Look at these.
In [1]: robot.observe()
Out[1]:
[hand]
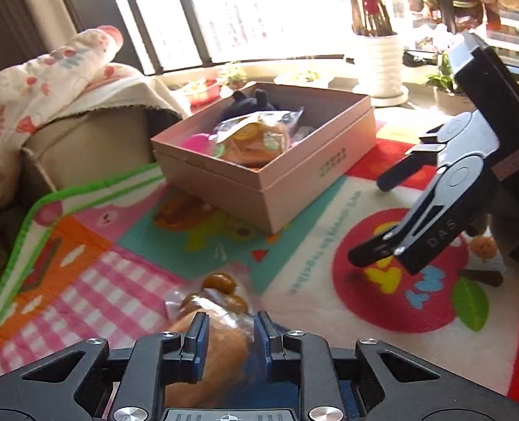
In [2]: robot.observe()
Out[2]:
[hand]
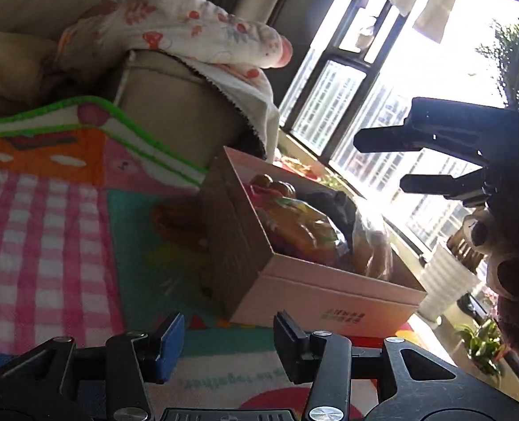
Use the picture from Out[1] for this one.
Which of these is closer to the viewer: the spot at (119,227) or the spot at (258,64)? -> The spot at (119,227).
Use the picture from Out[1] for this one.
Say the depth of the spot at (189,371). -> ~90 millimetres.
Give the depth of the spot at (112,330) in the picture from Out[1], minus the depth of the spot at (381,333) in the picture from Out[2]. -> -57 millimetres.
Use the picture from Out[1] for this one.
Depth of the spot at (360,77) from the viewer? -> ~1678 millimetres.
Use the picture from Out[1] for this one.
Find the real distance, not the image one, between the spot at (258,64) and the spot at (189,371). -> ~2541 millimetres.
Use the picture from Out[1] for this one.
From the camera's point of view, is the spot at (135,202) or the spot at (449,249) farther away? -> The spot at (135,202).
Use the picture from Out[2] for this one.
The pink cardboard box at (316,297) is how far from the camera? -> ~243 millimetres.
